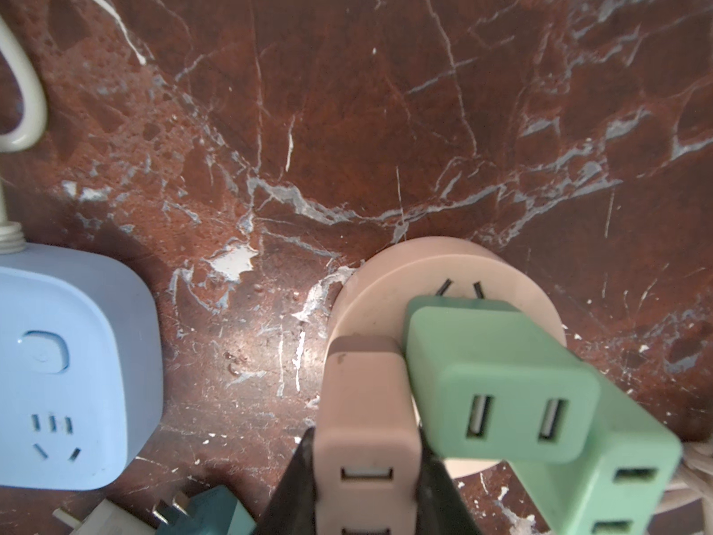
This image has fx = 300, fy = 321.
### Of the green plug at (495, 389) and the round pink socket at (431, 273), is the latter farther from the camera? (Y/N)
Y

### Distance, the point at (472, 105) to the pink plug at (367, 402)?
113 millimetres

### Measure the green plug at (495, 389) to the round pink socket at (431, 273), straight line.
47 millimetres

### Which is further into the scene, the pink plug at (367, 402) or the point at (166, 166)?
The point at (166, 166)

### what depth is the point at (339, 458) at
69 millimetres

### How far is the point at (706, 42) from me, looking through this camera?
116 millimetres

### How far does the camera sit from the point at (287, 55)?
116 millimetres

